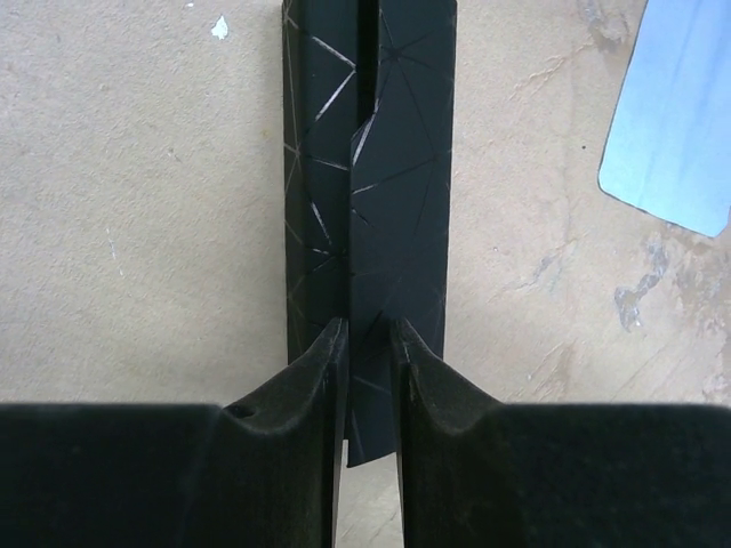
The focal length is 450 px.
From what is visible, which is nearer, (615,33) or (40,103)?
(40,103)

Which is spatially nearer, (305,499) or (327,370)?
(305,499)

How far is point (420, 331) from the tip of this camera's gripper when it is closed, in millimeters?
22

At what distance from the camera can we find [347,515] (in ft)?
0.708

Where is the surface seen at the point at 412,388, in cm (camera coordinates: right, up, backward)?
(0.8, -2.2, -8.9)

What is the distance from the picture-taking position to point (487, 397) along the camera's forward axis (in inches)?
3.22

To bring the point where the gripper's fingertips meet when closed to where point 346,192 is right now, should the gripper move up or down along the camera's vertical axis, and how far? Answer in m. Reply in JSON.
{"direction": "up", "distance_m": 0.044}

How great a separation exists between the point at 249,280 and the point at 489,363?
13.4 cm

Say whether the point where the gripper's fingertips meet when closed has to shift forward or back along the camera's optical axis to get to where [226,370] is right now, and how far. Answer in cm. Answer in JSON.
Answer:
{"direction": "forward", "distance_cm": 2.7}

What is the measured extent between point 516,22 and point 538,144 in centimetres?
5.7

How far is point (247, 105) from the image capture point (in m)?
0.162

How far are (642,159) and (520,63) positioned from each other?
106 mm

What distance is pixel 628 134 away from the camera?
0.253 metres

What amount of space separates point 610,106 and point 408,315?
0.181 meters

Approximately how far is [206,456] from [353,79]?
130mm

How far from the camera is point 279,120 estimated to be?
16.8 centimetres

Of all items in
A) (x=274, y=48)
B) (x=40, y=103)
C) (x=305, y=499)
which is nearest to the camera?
(x=305, y=499)

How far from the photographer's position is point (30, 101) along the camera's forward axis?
0.135 metres

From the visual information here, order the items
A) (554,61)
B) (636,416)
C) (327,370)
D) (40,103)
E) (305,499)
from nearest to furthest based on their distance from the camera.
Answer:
(636,416) → (305,499) → (327,370) → (40,103) → (554,61)

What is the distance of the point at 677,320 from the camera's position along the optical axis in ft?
1.012

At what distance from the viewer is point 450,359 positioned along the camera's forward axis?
0.226 m

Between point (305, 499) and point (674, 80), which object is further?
point (674, 80)

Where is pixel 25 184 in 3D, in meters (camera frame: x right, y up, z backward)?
(-0.108, 0.030, -0.138)

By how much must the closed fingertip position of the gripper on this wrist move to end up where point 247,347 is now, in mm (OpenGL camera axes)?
(-49, -11, -29)

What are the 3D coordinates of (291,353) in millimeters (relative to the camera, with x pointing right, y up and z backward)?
(-32, -29, -176)

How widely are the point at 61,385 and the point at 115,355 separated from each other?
0.75 inches

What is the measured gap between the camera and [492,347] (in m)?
0.237
